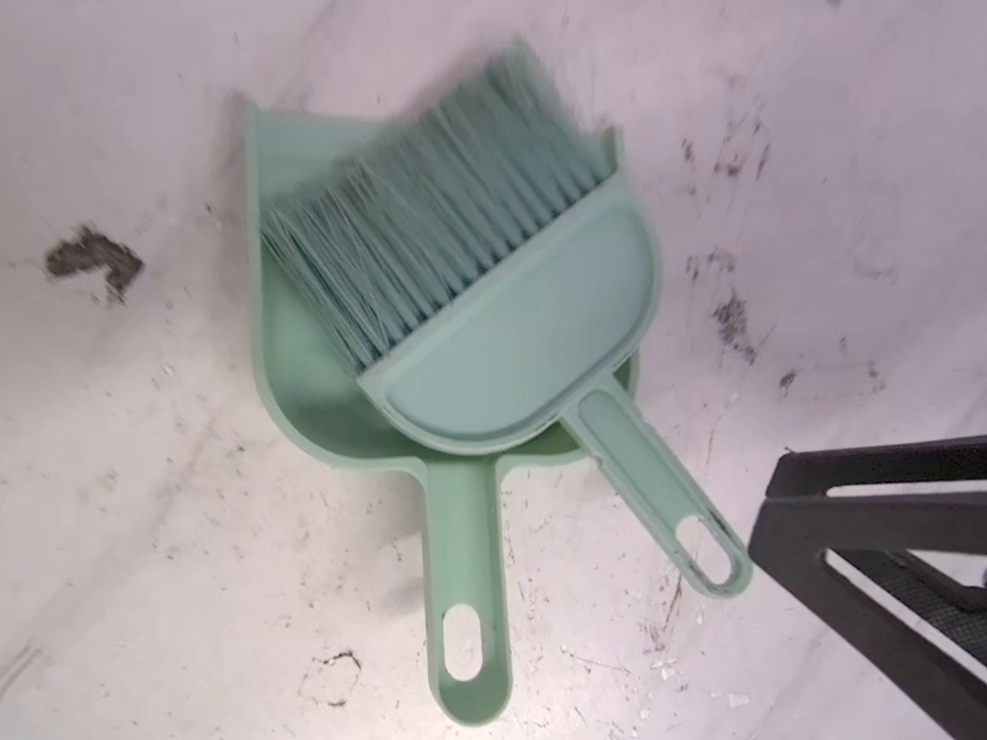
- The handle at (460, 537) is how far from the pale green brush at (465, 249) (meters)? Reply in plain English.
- The pale green brush at (465, 249) and the handle at (460, 537) are 0.098 m apart.
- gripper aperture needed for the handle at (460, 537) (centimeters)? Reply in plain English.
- The real-world width of the handle at (460, 537) is close to 3.0 cm.
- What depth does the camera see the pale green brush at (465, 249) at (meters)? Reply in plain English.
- The camera is separated from the pale green brush at (465, 249) by 0.229 m.
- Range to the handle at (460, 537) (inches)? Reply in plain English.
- The handle at (460, 537) appears at a camera distance of 9.2 in.
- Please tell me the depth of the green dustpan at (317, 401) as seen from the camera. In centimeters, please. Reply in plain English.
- The estimated depth of the green dustpan at (317, 401) from the camera is 23.8 cm.
